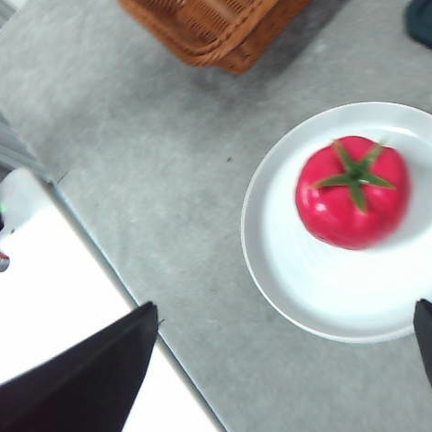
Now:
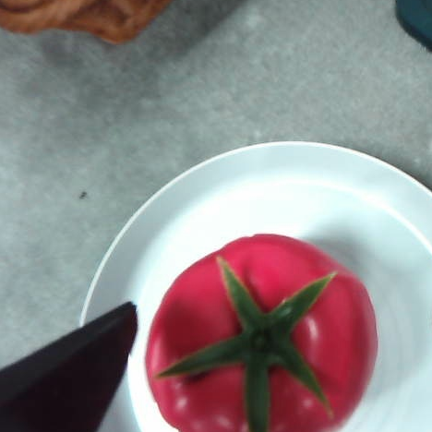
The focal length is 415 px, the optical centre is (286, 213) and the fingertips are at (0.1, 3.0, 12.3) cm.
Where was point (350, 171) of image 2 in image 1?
[387, 115]
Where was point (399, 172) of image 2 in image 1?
[417, 110]
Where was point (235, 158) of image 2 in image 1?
[321, 117]
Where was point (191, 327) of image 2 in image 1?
[321, 171]
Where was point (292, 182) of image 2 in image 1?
[354, 128]
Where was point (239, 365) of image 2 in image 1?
[346, 185]
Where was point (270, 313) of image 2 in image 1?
[355, 160]
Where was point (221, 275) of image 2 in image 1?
[333, 148]
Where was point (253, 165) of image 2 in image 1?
[332, 120]
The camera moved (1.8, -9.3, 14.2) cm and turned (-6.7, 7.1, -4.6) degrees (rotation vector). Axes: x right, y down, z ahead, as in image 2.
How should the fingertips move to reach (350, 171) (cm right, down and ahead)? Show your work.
Same point in image 1: (387, 115)
Lens distortion: small
With the camera's turn undone = (387, 115) rotated by (6.7, -7.1, 4.6) degrees = (346, 72)
Disparity in y = 72 − 171 = -99 px
Pixels from centre = 72 − 213 = -141 px
Depth = (focal length × move down − pixels from centre × move ahead) ÷ disparity = (415 × (-9.3) − (-141) × 14.2) ÷ (-99) = (-3859.5 − (-2002.2)) ÷ (-99) = -1857.3 ÷ (-99) = 18.8 cm
Right of the camera = (x − centre x) × depth ÷ focal length = (350 − 286) × 18.8 ÷ 415 = 2.9 cm
Down from the camera = (y − centre y) × depth ÷ focal length = (171 − 213) × 18.8 ÷ 415 = -1.9 cm
From the fingertips = (right, down, depth) − fingertips = (2.9, -1.9, 18.8) − (0.1, 3.0, 12.3) = (2.8, -4.9, 6.5) cm
Between the fingers? no
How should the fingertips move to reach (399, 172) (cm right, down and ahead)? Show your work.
Same point in image 1: (417, 110)
Lens distortion: small
With the camera's turn undone = (417, 110) rotated by (6.7, -7.1, 4.6) degrees = (376, 70)
Disparity in y = 70 − 172 = -102 px
Pixels from centre = 70 − 213 = -143 px
Depth = (focal length × move down − pixels from centre × move ahead) ÷ disparity = (415 × (-9.3) − (-143) × 14.2) ÷ (-102) = (-3859.5 − (-2030.6)) ÷ (-102) = -1828.9 ÷ (-102) = 17.9 cm
Right of the camera = (x − centre x) × depth ÷ focal length = (399 − 286) × 17.9 ÷ 415 = 4.9 cm
Down from the camera = (y − centre y) × depth ÷ focal length = (172 − 213) × 17.9 ÷ 415 = -1.8 cm
From the fingertips = (right, down, depth) − fingertips = (4.9, -1.8, 17.9) − (0.1, 3.0, 12.3) = (4.8, -4.8, 5.6) cm
Between the fingers? no
